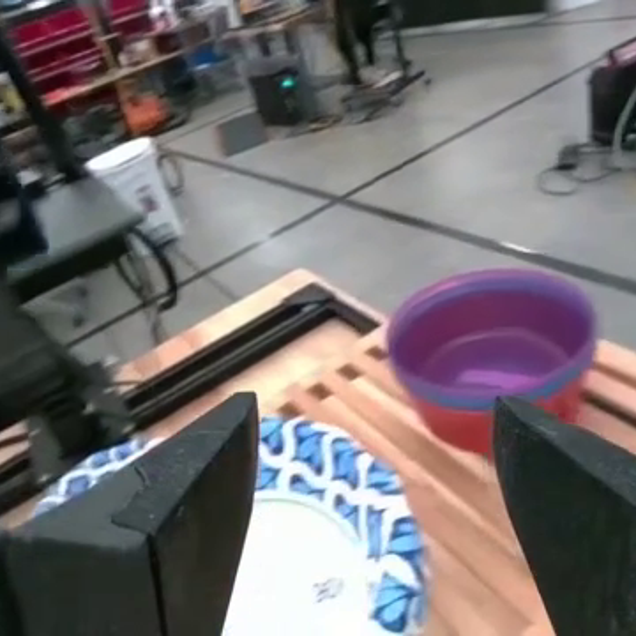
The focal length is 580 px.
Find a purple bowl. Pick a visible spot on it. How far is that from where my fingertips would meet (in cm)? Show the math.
Where the fingertips would meet: at (382, 420), depth ≈ 10.9 cm
Purple bowl: at (492, 333), depth ≈ 38.6 cm
Forward = object depth - fingertip depth = 38.6 - 10.9 = 27.7 cm
Right of the fingertips ≈ 10.0 cm
Down from the fingertips ≈ -1.1 cm
Distance = √(forward² + right² + down²) = √(27.7² + 10.0² + (-1.1)²) = 29.5 cm
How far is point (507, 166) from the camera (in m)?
3.344
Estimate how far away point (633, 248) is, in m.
2.350
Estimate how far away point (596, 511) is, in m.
0.072
